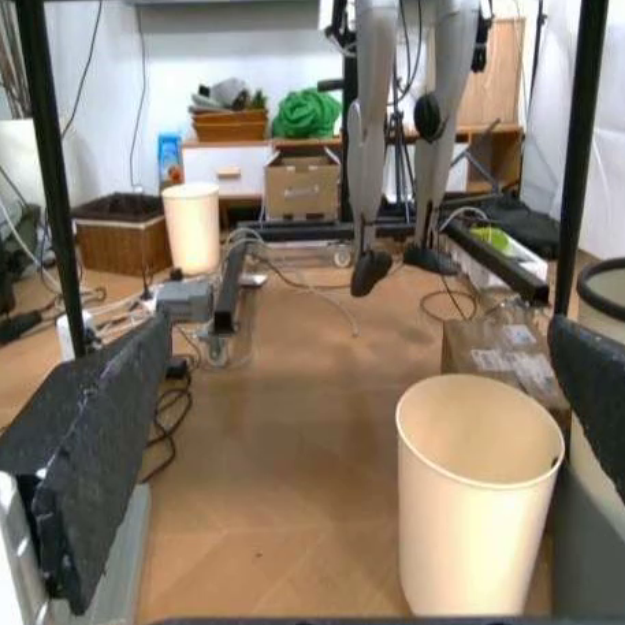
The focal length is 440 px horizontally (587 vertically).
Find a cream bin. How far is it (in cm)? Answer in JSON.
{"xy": [475, 490], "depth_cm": 53.0}
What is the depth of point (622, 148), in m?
1.656
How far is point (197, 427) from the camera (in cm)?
109.3
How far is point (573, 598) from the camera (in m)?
0.578
